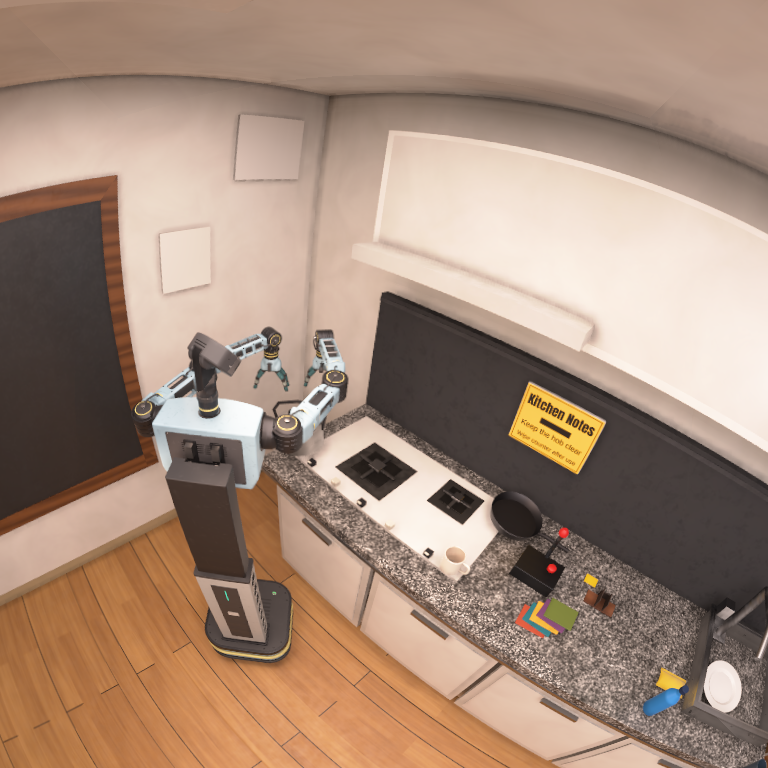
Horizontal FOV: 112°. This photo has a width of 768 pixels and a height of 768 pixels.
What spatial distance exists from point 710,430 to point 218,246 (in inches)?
94.04

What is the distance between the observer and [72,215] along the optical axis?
1.16 m

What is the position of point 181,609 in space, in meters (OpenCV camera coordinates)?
(-1.172, 1.305, 1.809)

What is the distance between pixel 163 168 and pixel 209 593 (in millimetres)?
1808

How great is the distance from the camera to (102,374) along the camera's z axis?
158.1cm

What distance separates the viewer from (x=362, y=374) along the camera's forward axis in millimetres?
2365

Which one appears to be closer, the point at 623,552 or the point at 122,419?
the point at 623,552

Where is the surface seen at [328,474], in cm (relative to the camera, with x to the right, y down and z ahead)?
(-25.2, 41.2, 174.7)

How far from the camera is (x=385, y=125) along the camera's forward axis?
5.473 ft

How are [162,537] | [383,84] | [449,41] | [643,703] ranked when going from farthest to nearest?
1. [162,537]
2. [383,84]
3. [643,703]
4. [449,41]

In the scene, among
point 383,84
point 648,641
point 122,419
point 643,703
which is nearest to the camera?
point 643,703

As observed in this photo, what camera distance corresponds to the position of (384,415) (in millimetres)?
2217

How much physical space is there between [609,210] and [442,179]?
1.996ft

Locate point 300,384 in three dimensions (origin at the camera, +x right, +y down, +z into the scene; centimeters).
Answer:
(-60.2, 0.4, 279.6)

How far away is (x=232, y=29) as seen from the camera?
2.350ft

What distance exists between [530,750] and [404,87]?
126.84 inches

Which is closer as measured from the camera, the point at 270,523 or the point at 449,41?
the point at 449,41

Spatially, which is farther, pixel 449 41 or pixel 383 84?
pixel 383 84

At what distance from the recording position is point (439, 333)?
5.870ft

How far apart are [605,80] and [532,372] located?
3.696ft

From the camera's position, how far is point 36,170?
37.20 inches

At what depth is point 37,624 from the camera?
4.485 ft

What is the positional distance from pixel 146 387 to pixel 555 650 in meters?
2.23
